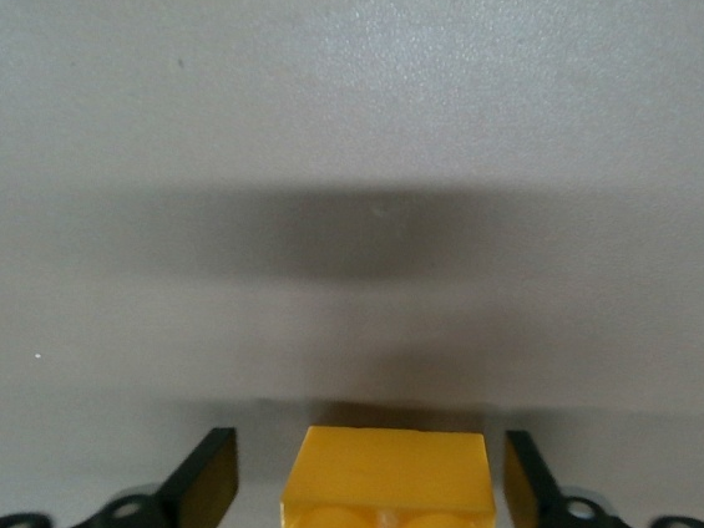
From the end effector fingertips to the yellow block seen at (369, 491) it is 2.4 centimetres.
